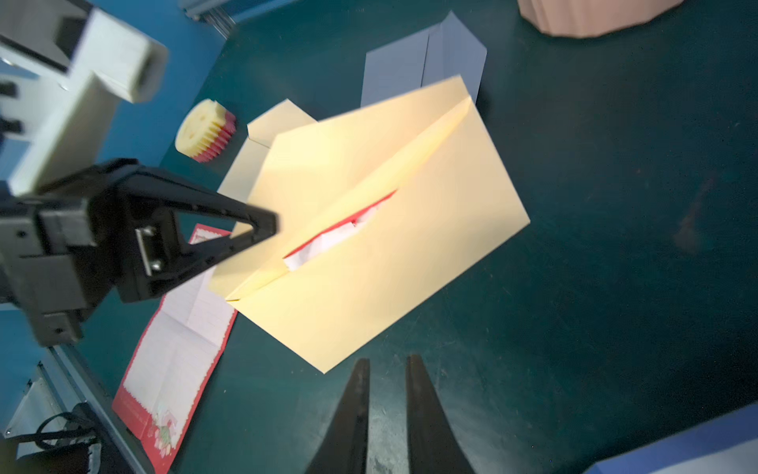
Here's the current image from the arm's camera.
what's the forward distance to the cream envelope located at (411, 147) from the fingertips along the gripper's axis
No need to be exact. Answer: 11 centimetres
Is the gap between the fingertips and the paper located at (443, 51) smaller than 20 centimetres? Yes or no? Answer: no
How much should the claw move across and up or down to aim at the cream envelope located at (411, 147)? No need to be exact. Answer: right by 2 centimetres, then up by 5 centimetres
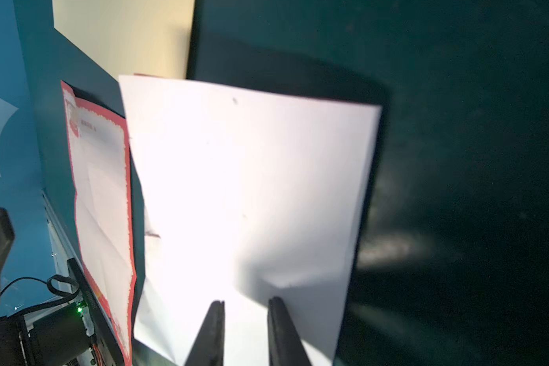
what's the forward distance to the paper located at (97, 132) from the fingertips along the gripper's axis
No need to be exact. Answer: 14 centimetres
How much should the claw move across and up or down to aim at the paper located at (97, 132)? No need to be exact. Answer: left by 12 centimetres, then up by 2 centimetres
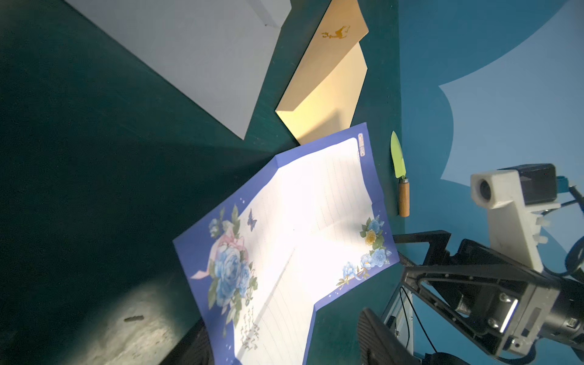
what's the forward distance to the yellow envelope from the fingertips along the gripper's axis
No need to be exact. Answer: 18 centimetres
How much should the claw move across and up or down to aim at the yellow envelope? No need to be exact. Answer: right by 3 centimetres, then up by 7 centimetres
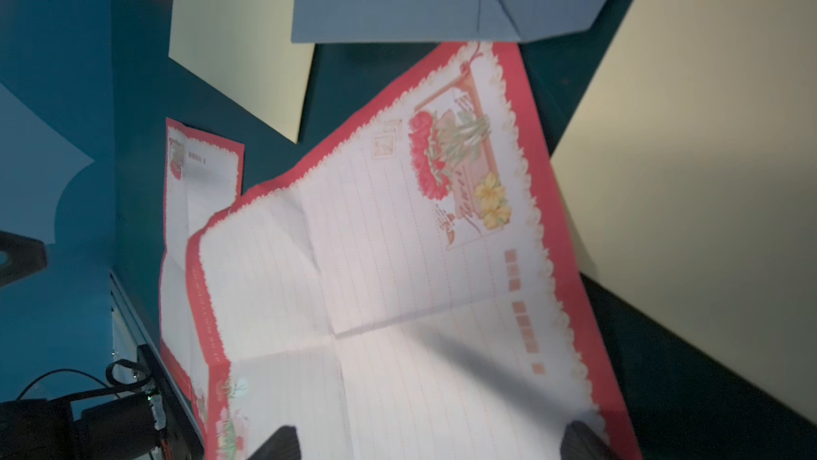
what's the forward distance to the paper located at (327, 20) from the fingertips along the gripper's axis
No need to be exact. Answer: 10 centimetres
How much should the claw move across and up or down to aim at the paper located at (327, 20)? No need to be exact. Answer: left by 4 centimetres, then up by 12 centimetres
